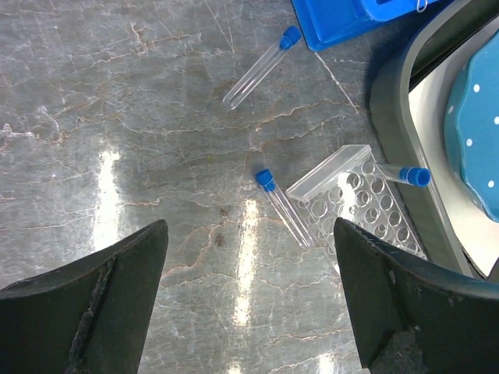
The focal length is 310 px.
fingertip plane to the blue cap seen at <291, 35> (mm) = 175
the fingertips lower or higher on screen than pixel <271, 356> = higher
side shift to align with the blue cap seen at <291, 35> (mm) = 33 to the right
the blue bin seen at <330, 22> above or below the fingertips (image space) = above
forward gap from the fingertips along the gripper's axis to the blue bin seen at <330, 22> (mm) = 161
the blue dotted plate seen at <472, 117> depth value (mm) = 271
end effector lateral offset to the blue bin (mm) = 60 to the right
